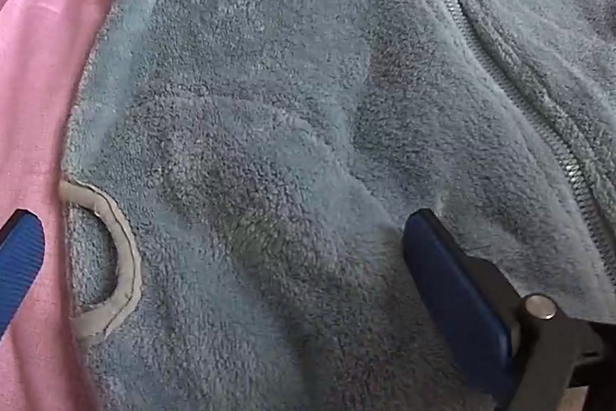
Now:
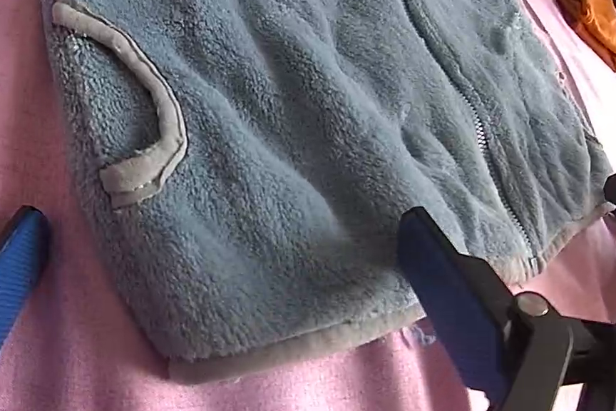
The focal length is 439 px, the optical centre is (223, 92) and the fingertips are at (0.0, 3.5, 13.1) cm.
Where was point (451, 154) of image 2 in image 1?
[516, 235]
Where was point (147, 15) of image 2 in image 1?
[133, 169]
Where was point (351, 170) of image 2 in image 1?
[322, 305]
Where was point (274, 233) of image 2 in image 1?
[207, 381]
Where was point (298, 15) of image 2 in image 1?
[298, 117]
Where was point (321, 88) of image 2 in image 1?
[287, 214]
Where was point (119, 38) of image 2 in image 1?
[100, 202]
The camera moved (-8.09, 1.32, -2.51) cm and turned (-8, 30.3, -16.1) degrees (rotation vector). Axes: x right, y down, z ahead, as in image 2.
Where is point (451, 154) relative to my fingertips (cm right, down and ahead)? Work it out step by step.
Match in image 1: (516, 235)
Lens distortion: noticeable, but triangulation still works here
With the camera's turn undone = (516, 235) rotated by (8, -30.3, 16.1) degrees = (215, 185)
Disparity in x = 215 - 451 = -236 px
Pixels from centre = 215 - 223 = -8 px
Depth = (focal length * move right - pixels from centre * move ahead) / disparity = (439 * (-8.09) - (-8) * (-2.51)) / (-236) = (-3551.51 - 20.08) / (-236) = -3571.59 / (-236) = 15.1 cm
Right of the camera ~ 8.8 cm
Down from the camera ~ 2.4 cm
From the fingertips = (right, down, depth) - fingertips = (8.8, 2.4, 15.1) - (0.0, 3.5, 13.1) = (8.8, -1.1, 2.0) cm
Between the fingers? no
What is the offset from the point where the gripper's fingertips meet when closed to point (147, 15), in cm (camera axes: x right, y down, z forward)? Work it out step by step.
Match in image 1: (133, 169)
Lens distortion: small
With the camera's turn undone = (133, 169) rotated by (8, -30.3, 16.1) degrees = (-181, 44)
Disparity in x = -181 - 147 = -328 px
Pixels from centre = -181 - 223 = -404 px
Depth = (focal length * move right - pixels from centre * move ahead) / disparity = (439 * (-8.09) - (-404) * (-2.51)) / (-328) = (-3551.51 - 1014.04) / (-328) = -4565.55 / (-328) = 13.9 cm
Right of the camera = (x - centre x) * depth / focal length = (147 - 223) * 13.9 / 439 = -2.4 cm
Down from the camera = (y - centre y) * depth / focal length = (15 - 92) * 13.9 / 439 = -2.4 cm
From the fingertips = (right, down, depth) - fingertips = (-2.4, -2.4, 13.9) - (0.0, 3.5, 13.1) = (-2.4, -5.9, 0.8) cm
Between the fingers? no
